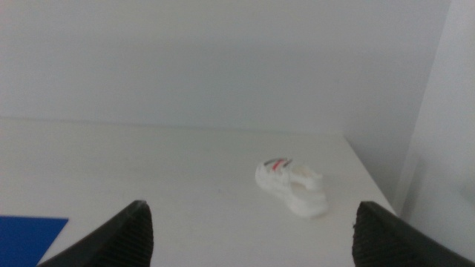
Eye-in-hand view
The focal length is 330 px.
d(the shoe located at (292, 186), the mat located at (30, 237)) ... 30.6 cm.
depth at the mat ... 36.0 cm.
est. length of the shoe ... 10.7 cm.
measured depth of the shoe ... 43.5 cm.
